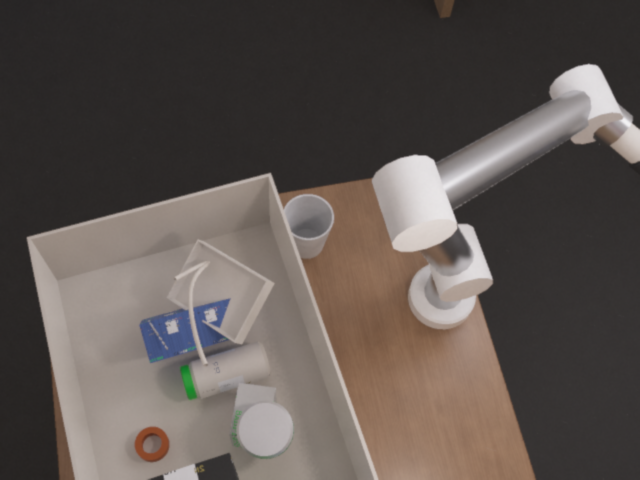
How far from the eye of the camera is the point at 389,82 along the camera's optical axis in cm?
255.3

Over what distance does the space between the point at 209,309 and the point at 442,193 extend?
455 mm

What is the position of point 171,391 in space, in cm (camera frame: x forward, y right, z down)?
(135.8, -24.7, 25.2)

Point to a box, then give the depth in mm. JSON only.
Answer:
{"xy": [181, 330], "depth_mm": 1298}

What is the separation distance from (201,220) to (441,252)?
45.6cm

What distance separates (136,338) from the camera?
1.395 m

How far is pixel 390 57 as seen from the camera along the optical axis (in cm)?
259.6

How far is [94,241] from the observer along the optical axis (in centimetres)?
135.5

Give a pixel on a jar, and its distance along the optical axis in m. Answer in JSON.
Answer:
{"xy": [225, 371], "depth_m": 1.314}

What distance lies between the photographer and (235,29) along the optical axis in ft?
8.592

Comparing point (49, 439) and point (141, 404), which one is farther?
point (49, 439)

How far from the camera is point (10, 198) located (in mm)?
2322

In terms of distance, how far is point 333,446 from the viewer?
52.34 inches

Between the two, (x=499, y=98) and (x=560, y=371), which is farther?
(x=499, y=98)

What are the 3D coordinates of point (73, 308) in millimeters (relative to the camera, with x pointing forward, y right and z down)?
(1414, -426, 118)

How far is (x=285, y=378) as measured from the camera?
137.5cm

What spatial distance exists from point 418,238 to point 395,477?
1.520ft

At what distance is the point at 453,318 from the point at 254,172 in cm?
112.7

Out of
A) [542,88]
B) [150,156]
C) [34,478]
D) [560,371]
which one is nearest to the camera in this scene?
[34,478]
